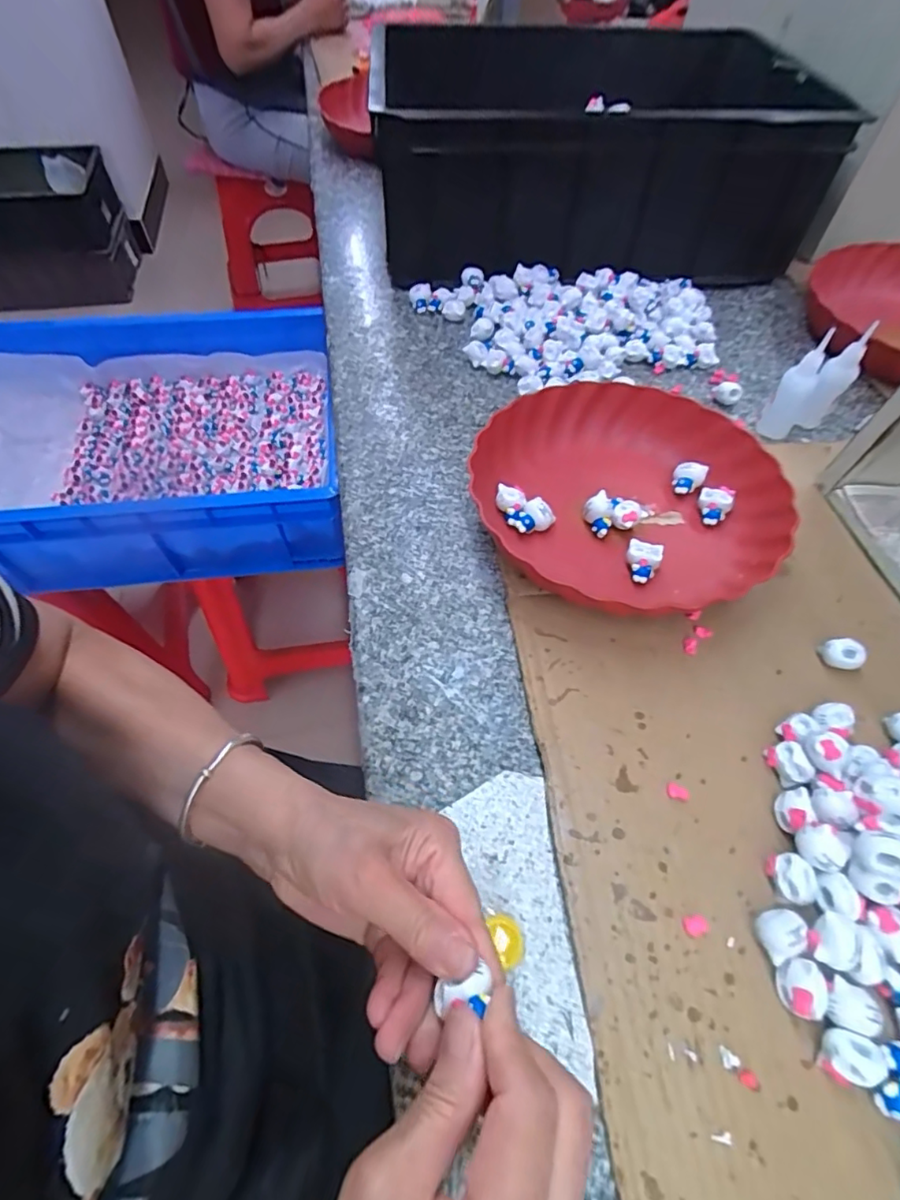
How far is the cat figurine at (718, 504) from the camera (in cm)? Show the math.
Edge pixels: (715, 487), (715, 527)
True size ≈ 3.3 cm
Apparent size = 527 - 487 = 40 px
Focal length ≈ 550 px
Distance = focal length × true size / apparent size = 550 × 3.3 / 40 = 45.4 cm
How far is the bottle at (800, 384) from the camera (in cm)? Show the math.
Edge pixels: (830, 328), (770, 440)
True size ≈ 11.7 cm
Apparent size = √((830 - 770)² + (440 - 328)²) = 127 px
Distance = focal length × true size / apparent size = 550 × 11.7 / 127 = 50.7 cm
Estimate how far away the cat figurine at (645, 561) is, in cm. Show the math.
Edge pixels: (638, 539), (638, 584)
True size ≈ 3.5 cm
Apparent size = 584 - 539 = 45 px
Distance = focal length × true size / apparent size = 550 × 3.5 / 45 = 42.8 cm
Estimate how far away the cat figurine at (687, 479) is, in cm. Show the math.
Edge pixels: (671, 478), (706, 478)
True size ≈ 3.0 cm
Apparent size = 706 - 671 = 35 px
Distance = focal length × true size / apparent size = 550 × 3.0 / 35 = 47.1 cm
